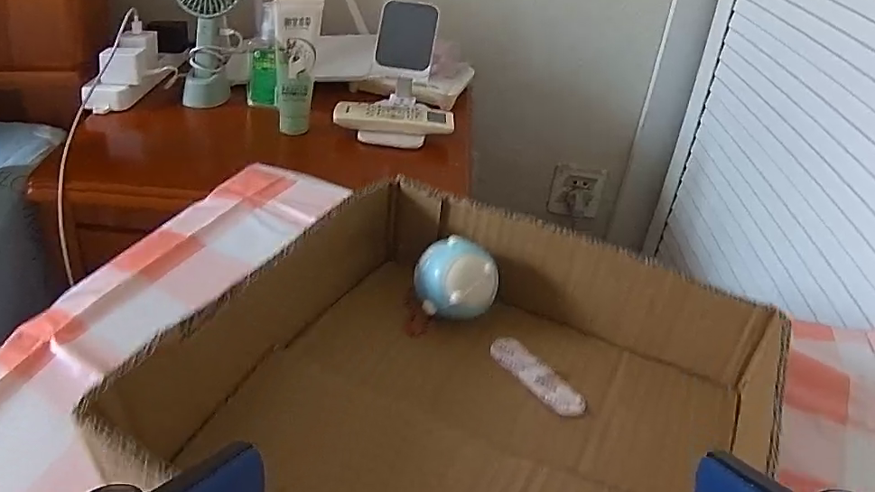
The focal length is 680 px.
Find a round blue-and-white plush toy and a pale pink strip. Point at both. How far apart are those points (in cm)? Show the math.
Round blue-and-white plush toy: at (456, 279), depth ≈ 36.5 cm
Pale pink strip: at (537, 375), depth ≈ 36.7 cm
Difference across the image ≈ 6.9 cm
Depth difference = 36.7 - 36.5 = 0.2 cm
Distance = √(difference across the image² + depth difference²) = √(6.9² + 0.2²) = 6.9 cm
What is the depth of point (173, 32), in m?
0.79
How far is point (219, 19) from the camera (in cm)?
71.0
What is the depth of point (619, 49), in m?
0.93
